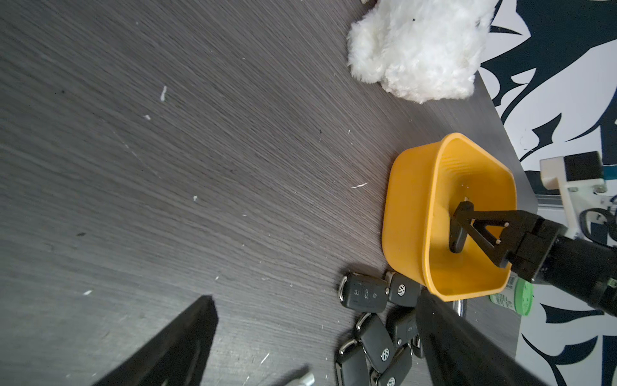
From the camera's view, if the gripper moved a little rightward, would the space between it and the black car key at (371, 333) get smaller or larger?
smaller
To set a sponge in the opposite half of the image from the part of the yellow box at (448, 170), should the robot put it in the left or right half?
left
